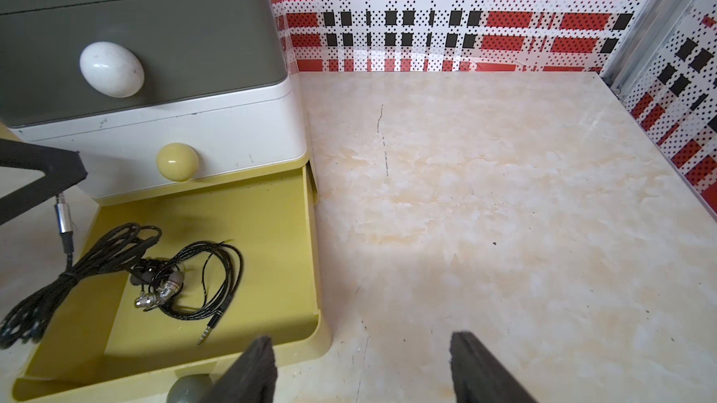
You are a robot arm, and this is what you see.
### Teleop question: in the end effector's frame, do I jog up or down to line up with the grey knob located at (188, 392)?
down

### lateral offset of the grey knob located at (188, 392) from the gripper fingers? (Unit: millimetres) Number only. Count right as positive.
-118

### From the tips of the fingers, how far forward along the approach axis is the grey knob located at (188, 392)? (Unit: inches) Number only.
1.9

